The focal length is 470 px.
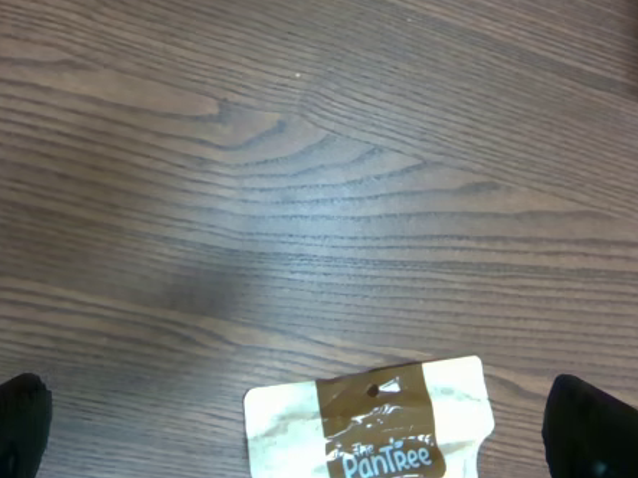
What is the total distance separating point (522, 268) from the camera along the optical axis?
0.322 metres

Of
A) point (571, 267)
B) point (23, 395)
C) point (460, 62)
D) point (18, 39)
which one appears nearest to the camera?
point (23, 395)

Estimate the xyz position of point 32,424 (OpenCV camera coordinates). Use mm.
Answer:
(-55, 36, 86)

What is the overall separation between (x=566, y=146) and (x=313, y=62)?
0.605ft

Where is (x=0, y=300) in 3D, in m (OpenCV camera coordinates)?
(-0.170, 0.033, 0.238)

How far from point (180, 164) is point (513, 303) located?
0.763ft

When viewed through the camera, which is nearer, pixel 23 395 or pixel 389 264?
pixel 23 395

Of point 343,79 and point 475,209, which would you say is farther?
point 475,209

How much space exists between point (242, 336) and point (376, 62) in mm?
186

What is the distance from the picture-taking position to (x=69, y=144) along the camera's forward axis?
0.804 ft

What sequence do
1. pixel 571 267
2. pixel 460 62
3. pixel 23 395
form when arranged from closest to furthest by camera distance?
1. pixel 23 395
2. pixel 460 62
3. pixel 571 267

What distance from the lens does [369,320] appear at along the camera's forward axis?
29.4 centimetres

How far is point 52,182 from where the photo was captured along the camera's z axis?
243 mm

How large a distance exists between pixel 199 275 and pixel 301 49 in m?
0.147

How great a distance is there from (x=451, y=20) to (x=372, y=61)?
0.203ft

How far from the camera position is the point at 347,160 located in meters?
0.287

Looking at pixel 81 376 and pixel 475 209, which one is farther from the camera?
pixel 475 209

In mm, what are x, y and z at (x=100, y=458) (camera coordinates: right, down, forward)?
(-122, 123, 253)

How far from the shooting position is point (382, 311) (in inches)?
11.65

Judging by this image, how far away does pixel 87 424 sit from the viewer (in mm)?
251

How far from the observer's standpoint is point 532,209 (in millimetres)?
323

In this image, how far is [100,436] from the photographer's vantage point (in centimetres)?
25.3

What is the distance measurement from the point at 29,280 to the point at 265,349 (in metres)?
0.136
